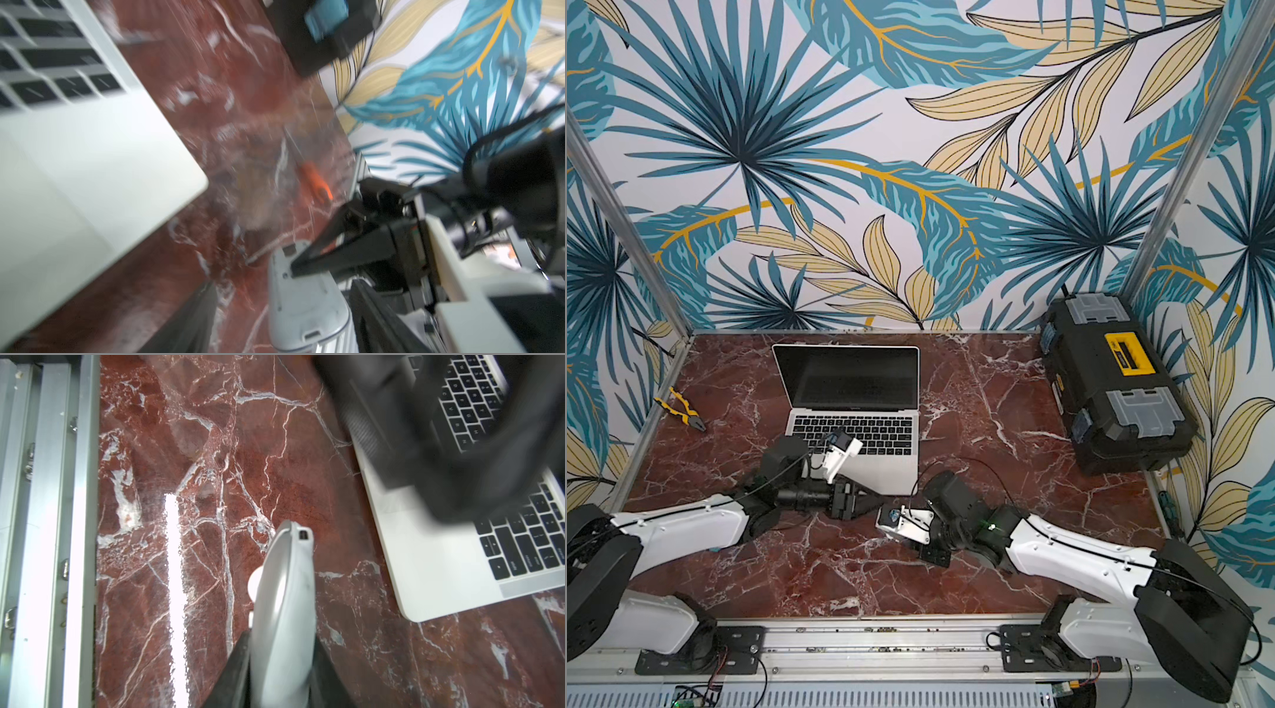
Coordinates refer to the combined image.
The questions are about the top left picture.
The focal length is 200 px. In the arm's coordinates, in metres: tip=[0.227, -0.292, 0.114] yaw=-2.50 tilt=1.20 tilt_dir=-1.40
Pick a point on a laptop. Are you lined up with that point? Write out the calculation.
Laptop: pixel (92, 152)
Spot straight below the gripper: (181, 289)
Error right in the image ≈ -0.082 m
Error up in the image ≈ 0.074 m
Image right, in the arm's axes = (cos(yaw), sin(yaw)) = (cos(-2.50), sin(-2.50)) = (-0.801, -0.598)
Image up, in the arm's axes = (-sin(yaw), cos(yaw)) = (0.598, -0.801)
Move = error right * image right + error up * image up = -0.082 * (-0.801, -0.598) + 0.074 * (0.598, -0.801) = (0.110, -0.010) m
Goal = tip + move = (0.227, -0.292) + (0.110, -0.010) = (0.337, -0.302) m
Distance to move = sqrt(0.110^2 + (-0.010)^2) = 0.110 m
Lined up (within 0.02 m)? 0.110 >= 0.02, so no
